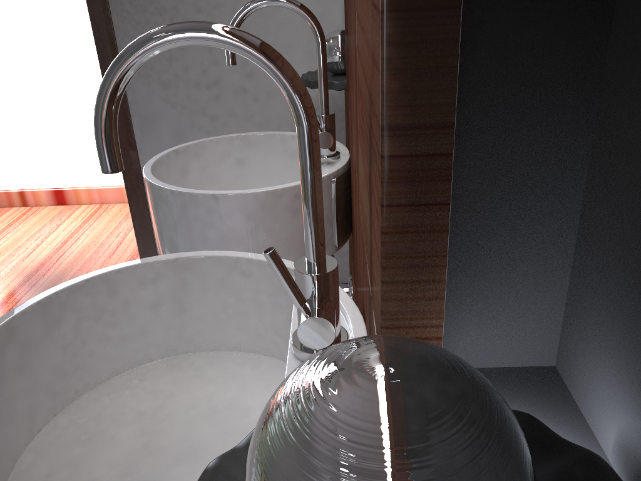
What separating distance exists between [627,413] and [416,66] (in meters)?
0.20

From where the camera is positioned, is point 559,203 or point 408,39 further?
point 559,203

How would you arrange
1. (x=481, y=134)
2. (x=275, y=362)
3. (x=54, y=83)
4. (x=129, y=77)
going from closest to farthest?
(x=481, y=134) < (x=129, y=77) < (x=275, y=362) < (x=54, y=83)

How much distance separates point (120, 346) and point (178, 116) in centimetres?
96

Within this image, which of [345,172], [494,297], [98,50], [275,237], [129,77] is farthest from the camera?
[98,50]

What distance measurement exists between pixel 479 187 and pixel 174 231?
790 mm

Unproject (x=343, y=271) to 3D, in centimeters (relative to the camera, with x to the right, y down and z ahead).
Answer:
(7, 10, 177)

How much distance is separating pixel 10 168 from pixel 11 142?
0.54ft

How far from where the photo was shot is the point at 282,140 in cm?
130

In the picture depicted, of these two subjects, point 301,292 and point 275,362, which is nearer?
point 301,292

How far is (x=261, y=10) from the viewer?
4.74 ft

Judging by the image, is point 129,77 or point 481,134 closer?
point 481,134

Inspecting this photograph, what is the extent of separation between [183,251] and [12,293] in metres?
1.79

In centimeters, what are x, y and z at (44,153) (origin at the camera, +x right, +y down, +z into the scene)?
(-163, -51, 327)

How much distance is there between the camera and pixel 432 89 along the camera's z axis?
0.95ft

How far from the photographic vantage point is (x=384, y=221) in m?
0.32

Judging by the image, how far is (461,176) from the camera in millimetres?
315

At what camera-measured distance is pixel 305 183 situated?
47 centimetres

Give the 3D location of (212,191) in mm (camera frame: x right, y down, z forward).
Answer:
(-186, -85, 957)

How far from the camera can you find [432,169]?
1.01 ft

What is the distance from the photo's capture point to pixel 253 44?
0.43 m

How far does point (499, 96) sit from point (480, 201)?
60 mm

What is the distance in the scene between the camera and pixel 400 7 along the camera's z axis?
0.27m
